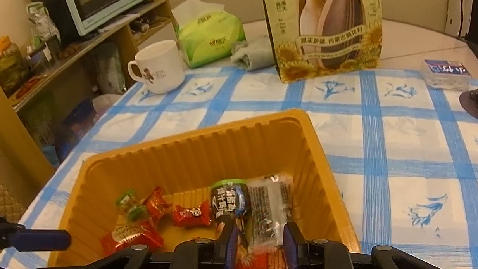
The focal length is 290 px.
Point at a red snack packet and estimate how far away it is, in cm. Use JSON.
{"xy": [184, 217], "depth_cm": 28.7}
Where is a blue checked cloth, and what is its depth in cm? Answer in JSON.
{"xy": [465, 194], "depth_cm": 26.4}
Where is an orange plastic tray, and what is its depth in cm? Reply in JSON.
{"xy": [281, 141], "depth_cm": 31.2}
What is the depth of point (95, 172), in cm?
31.1
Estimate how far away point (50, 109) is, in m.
1.026
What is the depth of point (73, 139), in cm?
89.1
